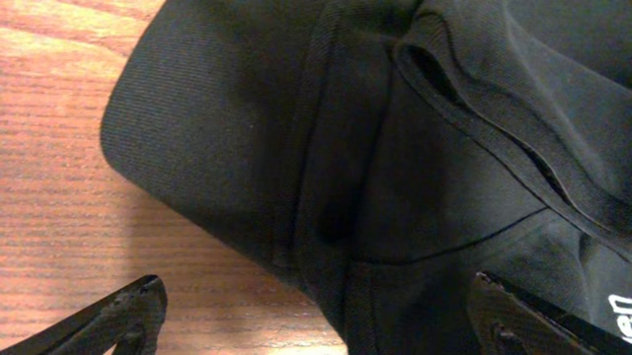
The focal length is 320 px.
real distance the spot at pixel (1, 105) to the spot at pixel (49, 147) = 2.3 cm.
the spot at pixel (341, 296) depth = 10.1 cm.
the spot at pixel (618, 101) → the spot at pixel (611, 299) length = 8.2 cm.
nearest to cam (the spot at pixel (343, 251)|the spot at pixel (611, 299)) = The spot at pixel (343, 251).
the spot at pixel (618, 101) depth from viewpoint = 13.4 cm.
measured distance the spot at pixel (341, 296) to the spot at pixel (343, 251) = 1.4 cm.
depth reading for the spot at pixel (1, 105) = 11.4 cm.
